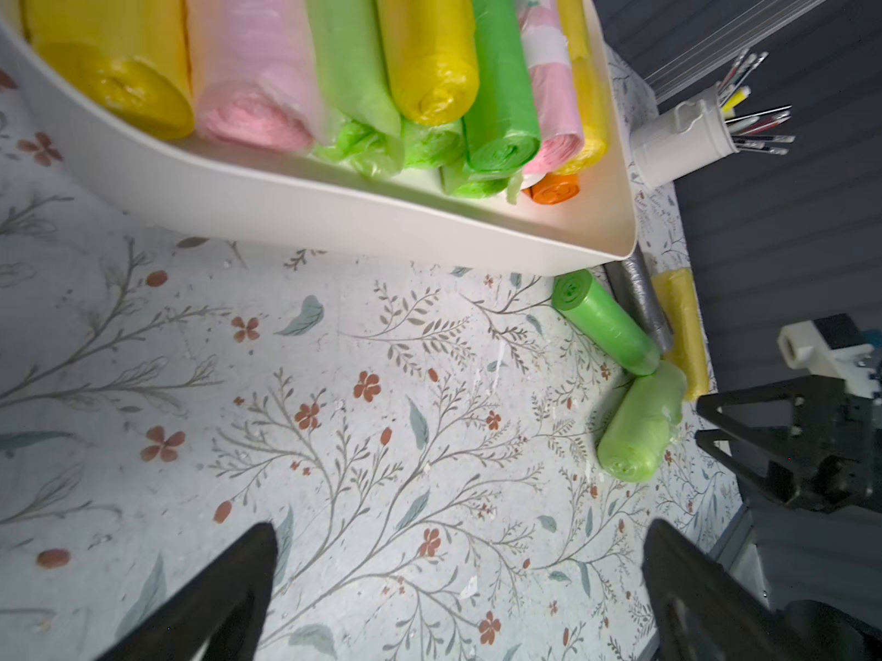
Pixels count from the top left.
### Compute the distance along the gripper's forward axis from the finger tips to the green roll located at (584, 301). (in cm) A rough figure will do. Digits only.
24

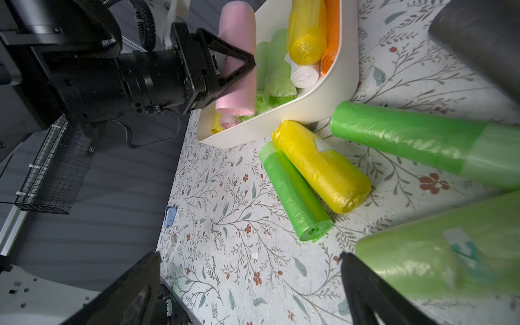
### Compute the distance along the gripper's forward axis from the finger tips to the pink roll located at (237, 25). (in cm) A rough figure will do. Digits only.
22

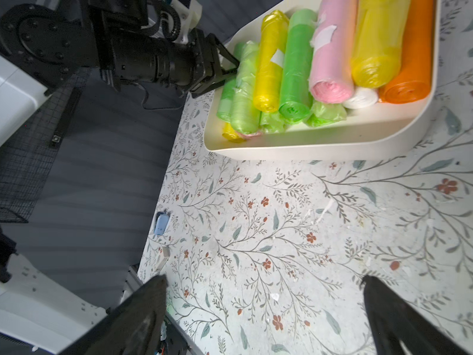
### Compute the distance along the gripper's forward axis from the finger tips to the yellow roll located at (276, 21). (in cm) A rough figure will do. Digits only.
33

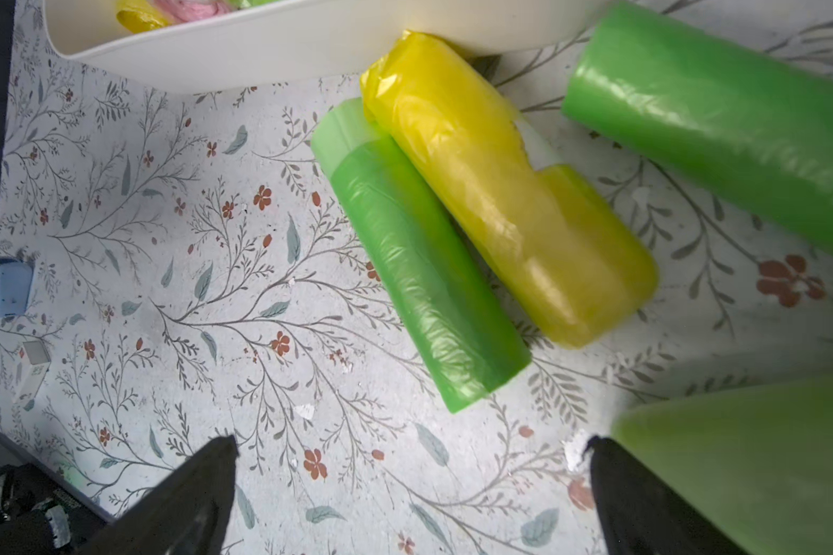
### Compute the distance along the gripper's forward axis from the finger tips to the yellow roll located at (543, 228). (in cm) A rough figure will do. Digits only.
6

